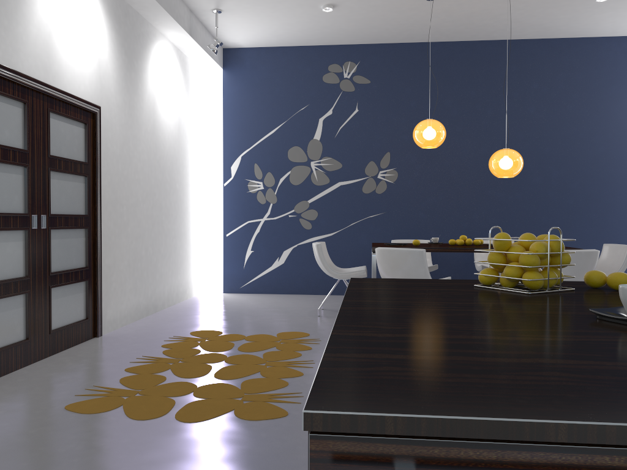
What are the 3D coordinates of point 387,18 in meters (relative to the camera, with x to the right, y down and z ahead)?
(0.90, -2.62, 6.58)

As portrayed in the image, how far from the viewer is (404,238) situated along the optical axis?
7524mm

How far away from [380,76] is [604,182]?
3311mm

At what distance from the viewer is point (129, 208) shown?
5.45 metres

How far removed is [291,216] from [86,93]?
11.8 ft

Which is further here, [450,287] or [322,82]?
[322,82]

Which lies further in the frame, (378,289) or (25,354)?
(25,354)

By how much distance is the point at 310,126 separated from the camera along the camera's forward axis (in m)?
7.62

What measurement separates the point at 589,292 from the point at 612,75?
274 inches

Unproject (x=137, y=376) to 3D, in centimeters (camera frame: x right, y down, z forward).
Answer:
(-117, 94, 361)

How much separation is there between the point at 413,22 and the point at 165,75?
308 centimetres

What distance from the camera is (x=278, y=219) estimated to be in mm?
7704

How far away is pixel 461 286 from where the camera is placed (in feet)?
5.20

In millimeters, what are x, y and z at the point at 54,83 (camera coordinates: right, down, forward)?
(-1979, -1160, 4155)

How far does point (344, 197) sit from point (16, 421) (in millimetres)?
5388

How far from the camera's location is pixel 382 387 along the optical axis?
0.62 meters

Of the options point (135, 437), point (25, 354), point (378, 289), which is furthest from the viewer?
point (25, 354)

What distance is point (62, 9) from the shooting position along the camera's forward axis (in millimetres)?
4246

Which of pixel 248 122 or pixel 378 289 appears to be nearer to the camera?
pixel 378 289

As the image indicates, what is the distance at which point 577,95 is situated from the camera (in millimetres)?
7236

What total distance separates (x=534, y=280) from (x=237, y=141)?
6698 mm

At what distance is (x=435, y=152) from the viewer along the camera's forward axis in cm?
745

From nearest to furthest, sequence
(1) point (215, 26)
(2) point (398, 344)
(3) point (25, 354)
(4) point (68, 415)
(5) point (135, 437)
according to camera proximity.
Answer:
(2) point (398, 344)
(5) point (135, 437)
(4) point (68, 415)
(3) point (25, 354)
(1) point (215, 26)
